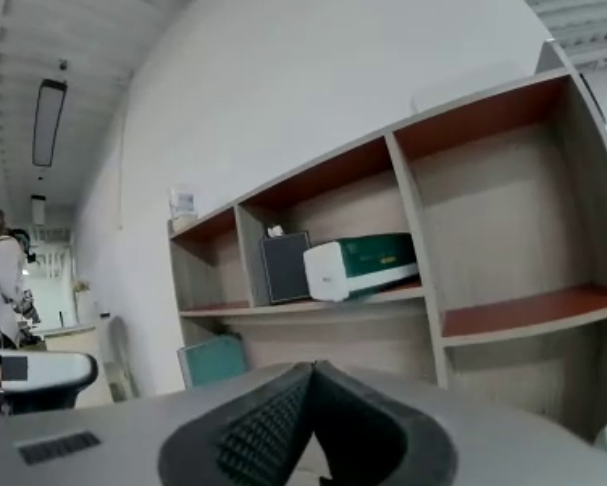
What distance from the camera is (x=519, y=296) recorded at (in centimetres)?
29.9

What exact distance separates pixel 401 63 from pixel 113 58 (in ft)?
7.20

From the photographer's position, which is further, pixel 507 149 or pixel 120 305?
pixel 120 305

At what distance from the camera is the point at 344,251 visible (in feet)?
0.94

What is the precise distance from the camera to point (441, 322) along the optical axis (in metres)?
0.28

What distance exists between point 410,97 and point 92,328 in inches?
66.68

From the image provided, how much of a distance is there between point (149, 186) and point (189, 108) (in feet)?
1.48

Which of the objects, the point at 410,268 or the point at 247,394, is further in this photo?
the point at 410,268

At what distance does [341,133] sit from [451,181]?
0.792 feet

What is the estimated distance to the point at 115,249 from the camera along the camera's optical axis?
144.0cm

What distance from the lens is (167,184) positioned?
0.96m

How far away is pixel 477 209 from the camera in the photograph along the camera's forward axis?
1.110ft

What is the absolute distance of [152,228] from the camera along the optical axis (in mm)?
1043

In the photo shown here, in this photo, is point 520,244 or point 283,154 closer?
point 520,244

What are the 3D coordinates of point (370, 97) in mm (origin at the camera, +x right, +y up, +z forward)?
(134, 294, 441)

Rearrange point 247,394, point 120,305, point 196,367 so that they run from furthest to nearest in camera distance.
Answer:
point 120,305, point 196,367, point 247,394

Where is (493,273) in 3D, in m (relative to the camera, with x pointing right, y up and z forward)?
(0.298, -0.048, 0.323)

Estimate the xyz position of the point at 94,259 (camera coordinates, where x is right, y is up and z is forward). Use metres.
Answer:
(-2.029, -0.153, 1.962)

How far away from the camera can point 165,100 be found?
40.91 inches

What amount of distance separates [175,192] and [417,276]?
611 mm

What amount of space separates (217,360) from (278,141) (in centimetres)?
59.2

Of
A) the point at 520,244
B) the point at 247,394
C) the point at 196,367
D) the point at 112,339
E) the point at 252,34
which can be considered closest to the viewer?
the point at 247,394

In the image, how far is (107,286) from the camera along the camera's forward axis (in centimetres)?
163.1
